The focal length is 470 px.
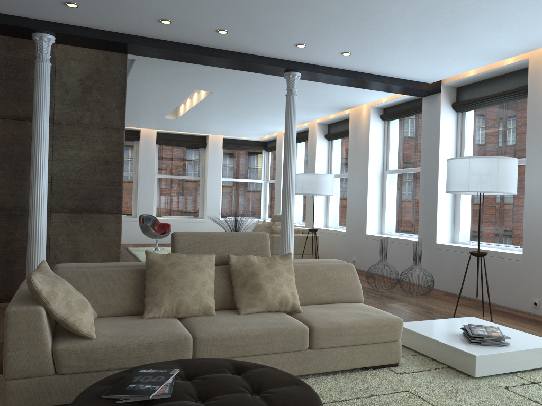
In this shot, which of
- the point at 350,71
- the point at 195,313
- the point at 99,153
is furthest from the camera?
the point at 350,71

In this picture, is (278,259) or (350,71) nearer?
(278,259)

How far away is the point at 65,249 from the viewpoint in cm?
535

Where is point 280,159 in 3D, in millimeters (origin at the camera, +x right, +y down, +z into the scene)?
(241, -1123, 12219)

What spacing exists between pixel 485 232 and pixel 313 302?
383 centimetres

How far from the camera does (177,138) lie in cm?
1286

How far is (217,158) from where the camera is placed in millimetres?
13038

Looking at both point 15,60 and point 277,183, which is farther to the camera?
point 277,183

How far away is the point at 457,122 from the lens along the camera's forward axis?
7.01 meters

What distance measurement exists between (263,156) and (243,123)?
323cm

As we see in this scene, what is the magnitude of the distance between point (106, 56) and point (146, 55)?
463 millimetres

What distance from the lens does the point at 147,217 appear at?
433 inches

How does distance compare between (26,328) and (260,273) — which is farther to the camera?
(260,273)

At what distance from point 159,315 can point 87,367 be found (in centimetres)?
62

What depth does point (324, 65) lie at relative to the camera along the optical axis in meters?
6.11

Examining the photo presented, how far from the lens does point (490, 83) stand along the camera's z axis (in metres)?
6.40

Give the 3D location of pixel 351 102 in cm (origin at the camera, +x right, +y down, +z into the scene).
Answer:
(142, -176, 825)

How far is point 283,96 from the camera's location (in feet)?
26.0

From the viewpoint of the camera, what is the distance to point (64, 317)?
258 centimetres

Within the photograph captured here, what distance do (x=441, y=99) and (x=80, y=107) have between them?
493cm

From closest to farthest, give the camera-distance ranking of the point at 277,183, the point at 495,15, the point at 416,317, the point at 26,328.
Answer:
the point at 26,328
the point at 495,15
the point at 416,317
the point at 277,183

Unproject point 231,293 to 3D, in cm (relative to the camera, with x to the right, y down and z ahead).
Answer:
(-30, 67, 347)

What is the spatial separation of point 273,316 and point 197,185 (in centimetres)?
1019
